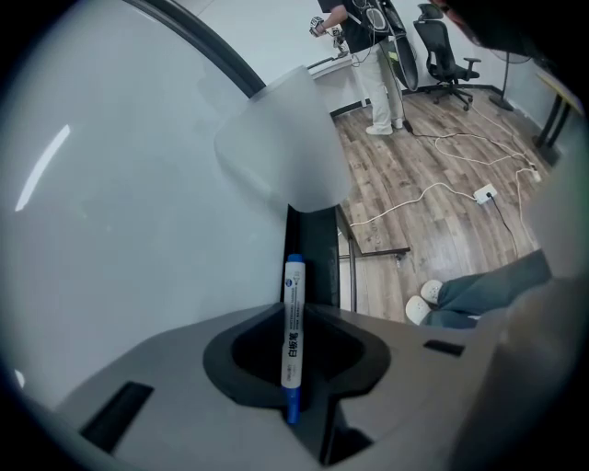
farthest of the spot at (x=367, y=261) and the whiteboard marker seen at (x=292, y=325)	The spot at (x=367, y=261)
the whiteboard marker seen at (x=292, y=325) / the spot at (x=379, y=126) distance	1732 millimetres
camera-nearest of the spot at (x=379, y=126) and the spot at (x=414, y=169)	The spot at (x=414, y=169)
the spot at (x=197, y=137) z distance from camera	68 millimetres
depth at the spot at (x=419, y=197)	796 millimetres
